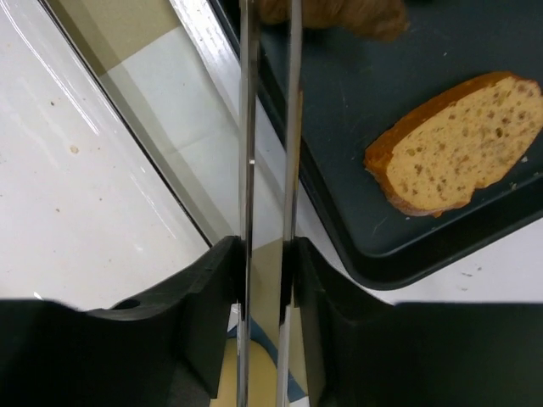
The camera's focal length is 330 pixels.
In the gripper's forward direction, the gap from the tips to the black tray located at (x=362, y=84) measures 11.0 centimetres.
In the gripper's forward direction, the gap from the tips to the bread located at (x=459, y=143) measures 8.1 centimetres.
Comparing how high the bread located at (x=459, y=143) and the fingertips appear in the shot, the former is higher.
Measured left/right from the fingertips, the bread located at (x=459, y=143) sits 11.9 centimetres right.
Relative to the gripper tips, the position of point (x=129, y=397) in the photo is lower.
